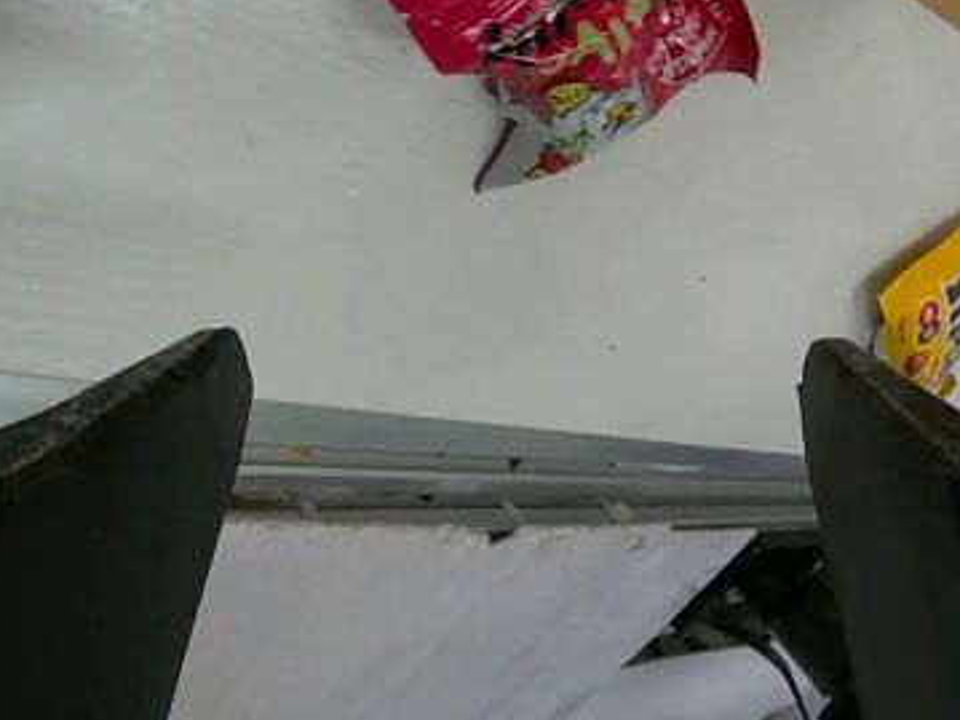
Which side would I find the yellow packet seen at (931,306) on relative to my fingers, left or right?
Measured against the claw, the yellow packet seen at (931,306) lies right.
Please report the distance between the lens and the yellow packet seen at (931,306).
The yellow packet seen at (931,306) lies at roughly 43.0 cm from the camera.
